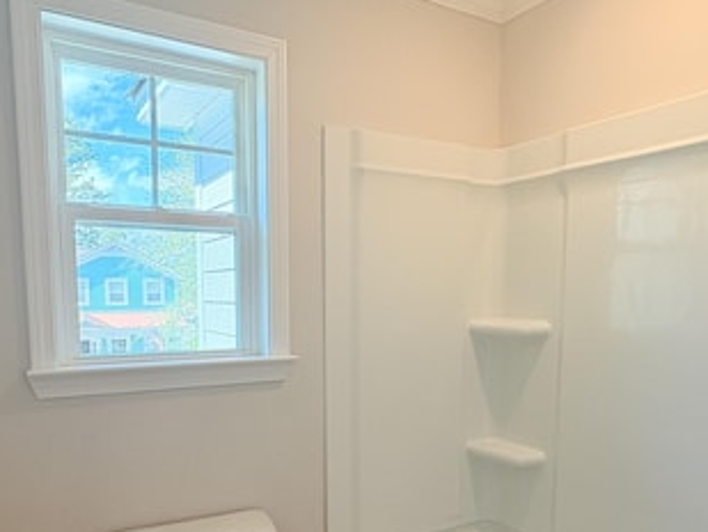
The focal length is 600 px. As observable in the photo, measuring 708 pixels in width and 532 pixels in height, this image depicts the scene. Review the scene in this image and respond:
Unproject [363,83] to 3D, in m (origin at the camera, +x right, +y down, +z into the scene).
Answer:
(0.03, -0.55, 2.01)

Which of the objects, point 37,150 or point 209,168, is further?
point 209,168

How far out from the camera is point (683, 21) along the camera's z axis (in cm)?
177

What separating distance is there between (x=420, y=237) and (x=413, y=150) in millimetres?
287

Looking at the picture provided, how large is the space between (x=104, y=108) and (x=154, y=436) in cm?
90

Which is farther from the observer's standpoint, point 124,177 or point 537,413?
point 537,413

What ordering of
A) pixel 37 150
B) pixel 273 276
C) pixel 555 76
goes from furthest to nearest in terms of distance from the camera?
pixel 555 76, pixel 273 276, pixel 37 150

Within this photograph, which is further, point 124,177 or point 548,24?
point 548,24

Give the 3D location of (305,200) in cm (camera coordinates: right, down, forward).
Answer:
(-15, -18, 187)

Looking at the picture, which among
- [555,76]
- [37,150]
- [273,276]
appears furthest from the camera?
[555,76]

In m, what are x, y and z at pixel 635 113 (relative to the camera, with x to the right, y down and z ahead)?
(0.82, -0.42, 1.85)

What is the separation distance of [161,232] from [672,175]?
4.77 feet

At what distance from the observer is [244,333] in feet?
5.93

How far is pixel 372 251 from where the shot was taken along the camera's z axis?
201 centimetres

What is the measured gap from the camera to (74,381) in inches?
58.5

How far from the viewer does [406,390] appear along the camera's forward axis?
205 centimetres

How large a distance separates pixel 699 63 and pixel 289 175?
3.80 ft

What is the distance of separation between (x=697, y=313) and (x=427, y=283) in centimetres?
83

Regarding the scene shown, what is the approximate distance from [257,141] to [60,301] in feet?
2.35

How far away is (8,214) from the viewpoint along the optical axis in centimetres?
146

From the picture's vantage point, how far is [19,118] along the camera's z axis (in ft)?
4.85

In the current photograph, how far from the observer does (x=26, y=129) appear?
58.4 inches

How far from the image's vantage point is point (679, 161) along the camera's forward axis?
1.74 metres
